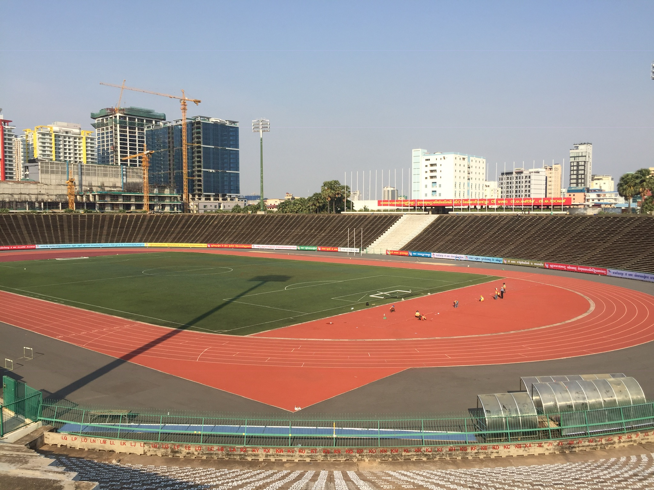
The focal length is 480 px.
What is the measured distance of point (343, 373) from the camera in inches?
1017

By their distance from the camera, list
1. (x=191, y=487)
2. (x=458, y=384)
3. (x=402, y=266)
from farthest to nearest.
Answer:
(x=402, y=266) → (x=458, y=384) → (x=191, y=487)

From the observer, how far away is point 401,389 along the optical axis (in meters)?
23.5

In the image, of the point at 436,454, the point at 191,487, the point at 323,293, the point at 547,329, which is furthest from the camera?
the point at 323,293

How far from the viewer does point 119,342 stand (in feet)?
105

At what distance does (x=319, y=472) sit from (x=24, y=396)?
11098 millimetres

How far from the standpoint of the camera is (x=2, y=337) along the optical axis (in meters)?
32.9

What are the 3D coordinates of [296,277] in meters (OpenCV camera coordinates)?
(-3.89, 4.13, 62.06)

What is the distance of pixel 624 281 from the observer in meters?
58.3

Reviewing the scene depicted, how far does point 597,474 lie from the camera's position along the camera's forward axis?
13453 mm

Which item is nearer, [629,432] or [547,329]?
[629,432]

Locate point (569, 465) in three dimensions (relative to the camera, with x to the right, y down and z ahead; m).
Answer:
(7.34, 6.68, 14.58)

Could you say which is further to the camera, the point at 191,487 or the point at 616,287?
the point at 616,287

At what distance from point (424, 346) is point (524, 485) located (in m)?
18.5

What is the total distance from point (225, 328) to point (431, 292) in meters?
24.3

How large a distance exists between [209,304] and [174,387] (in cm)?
2084

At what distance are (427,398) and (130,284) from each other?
142 feet

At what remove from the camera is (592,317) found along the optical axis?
3916 centimetres

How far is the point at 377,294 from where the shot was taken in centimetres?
4925

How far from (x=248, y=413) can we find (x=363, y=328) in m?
16.2

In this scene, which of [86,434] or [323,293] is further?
[323,293]

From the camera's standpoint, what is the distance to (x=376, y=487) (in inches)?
500

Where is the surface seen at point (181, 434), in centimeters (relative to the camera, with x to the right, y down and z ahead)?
(-517, 671, 1709)
